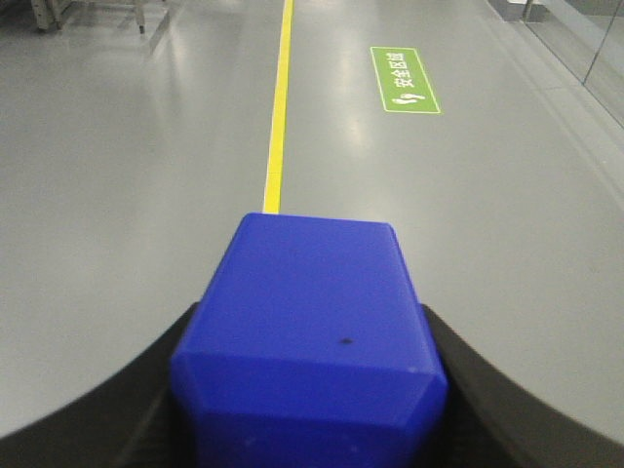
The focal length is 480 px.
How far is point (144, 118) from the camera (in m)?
2.101
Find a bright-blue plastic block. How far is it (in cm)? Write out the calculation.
Position in the image: (306, 366)
Edges: (181, 340), (432, 340)
Apparent size = 432 − 181 = 251 px
True size ≈ 4.9 cm
Depth = focal length × true size ÷ apparent size = 480 × 4.9 ÷ 251 = 9.4 cm
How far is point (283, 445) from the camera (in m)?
0.082
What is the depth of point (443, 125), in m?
2.206
